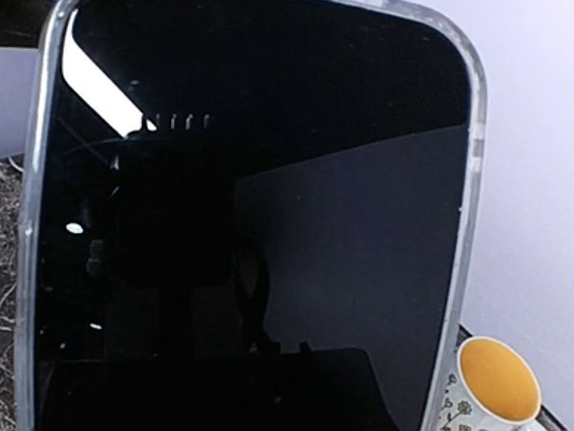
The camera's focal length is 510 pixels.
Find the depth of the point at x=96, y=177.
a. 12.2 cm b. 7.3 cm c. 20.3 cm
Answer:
b
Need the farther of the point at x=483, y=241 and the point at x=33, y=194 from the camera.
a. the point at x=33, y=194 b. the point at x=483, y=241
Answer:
b
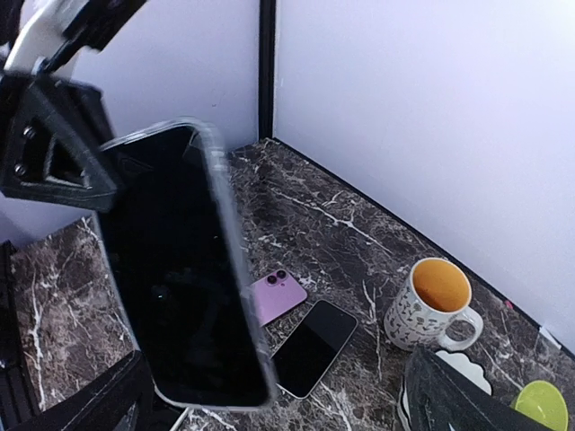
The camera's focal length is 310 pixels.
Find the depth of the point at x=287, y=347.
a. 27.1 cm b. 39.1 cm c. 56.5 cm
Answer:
b
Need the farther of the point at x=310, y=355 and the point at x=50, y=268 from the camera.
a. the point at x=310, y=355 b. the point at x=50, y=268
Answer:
b
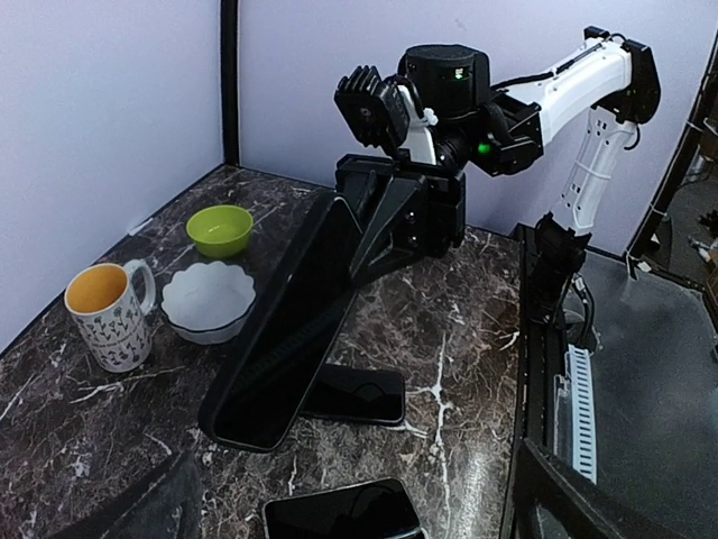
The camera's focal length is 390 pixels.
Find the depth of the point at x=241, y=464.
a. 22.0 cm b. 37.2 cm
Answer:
b
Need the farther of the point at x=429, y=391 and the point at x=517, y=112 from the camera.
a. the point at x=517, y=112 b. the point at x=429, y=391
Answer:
b
